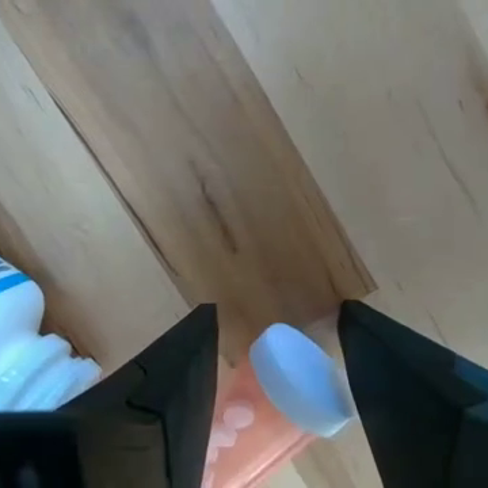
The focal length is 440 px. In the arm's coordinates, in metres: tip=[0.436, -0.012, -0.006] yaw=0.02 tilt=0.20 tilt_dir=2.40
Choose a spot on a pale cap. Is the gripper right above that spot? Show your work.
Pale cap: pixel (277, 393)
Where the gripper would land: (288, 319)
Offset right in the picture ≈ -0.002 m
Offset up in the picture ≈ -0.015 m
Picture right, in the arm's axes = (cos(yaw), sin(yaw)) = (cos(0.02), sin(0.02)) = (1.000, 0.020)
Picture up, in the arm's axes = (-sin(yaw), cos(yaw)) = (-0.020, 1.000)
Move = offset right * picture right + offset up * picture up = -0.002 * (1.000, 0.020) + (-0.015) * (-0.020, 1.000) = (-0.002, -0.015) m
Goal = tip + move = (0.436, -0.012) + (-0.002, -0.015) = (0.434, -0.027) m
Length of the move = sqrt((-0.002)^2 + (-0.015)^2) = 0.015 m
Lined up (within 0.02 m)? 0.015 < 0.02, so yes
